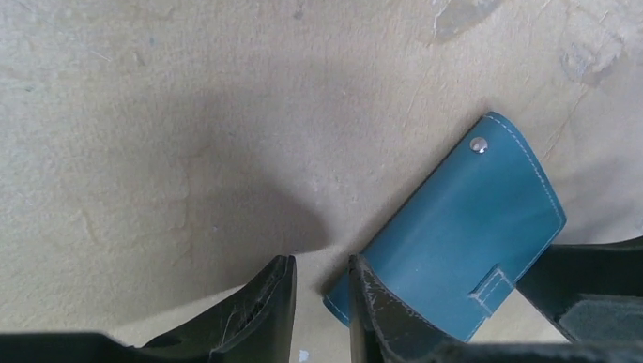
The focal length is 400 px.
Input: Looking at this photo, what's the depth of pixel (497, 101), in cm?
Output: around 16.9 centimetres
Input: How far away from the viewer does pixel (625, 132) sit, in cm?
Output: around 22.1 centimetres
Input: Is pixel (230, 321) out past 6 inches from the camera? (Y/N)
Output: N
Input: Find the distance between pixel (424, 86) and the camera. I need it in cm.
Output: around 15.0 centimetres
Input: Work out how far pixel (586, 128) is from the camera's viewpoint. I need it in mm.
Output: around 204 millimetres
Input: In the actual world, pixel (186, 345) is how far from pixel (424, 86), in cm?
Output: around 12.1 centimetres
